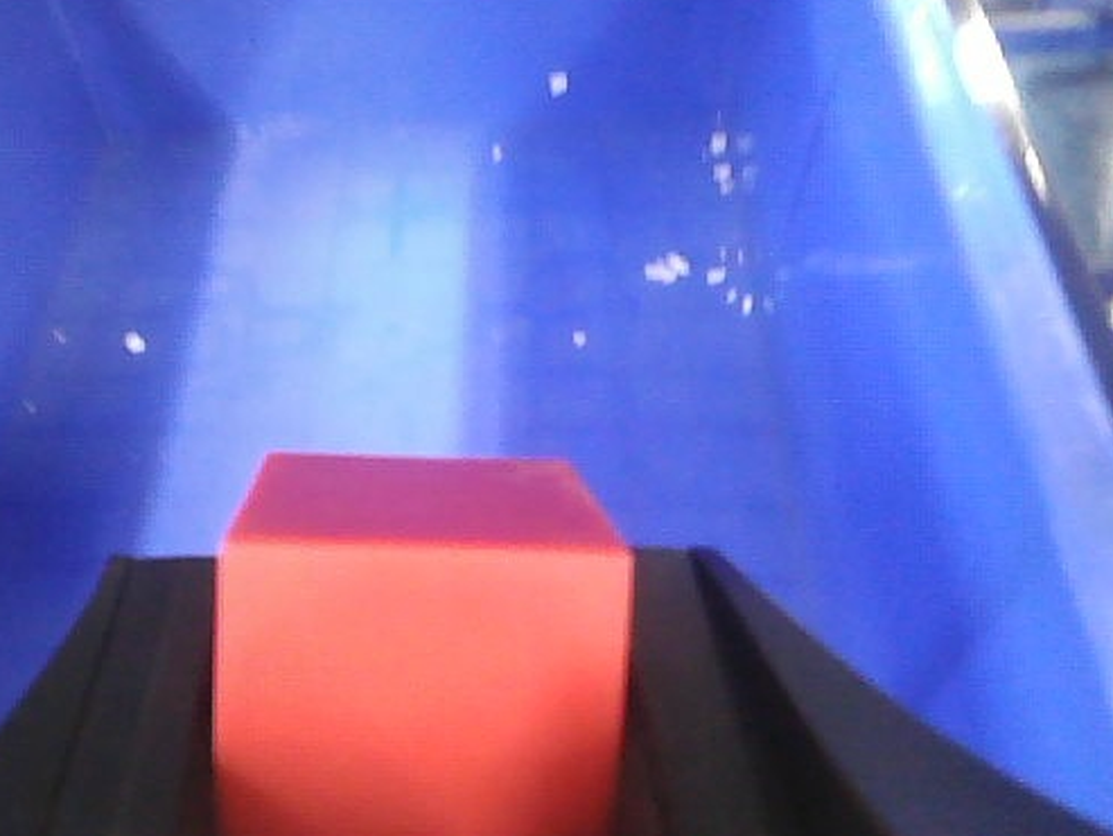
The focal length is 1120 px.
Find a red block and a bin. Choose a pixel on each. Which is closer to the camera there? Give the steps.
Red block: at (421, 651), depth ≈ 9.0 cm
Bin: at (165, 154), depth ≈ 56.4 cm
Depths: 9.0 < 56.4
Answer: red block
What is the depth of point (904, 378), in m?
0.308
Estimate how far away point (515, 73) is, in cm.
52.2
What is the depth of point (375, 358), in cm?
47.3
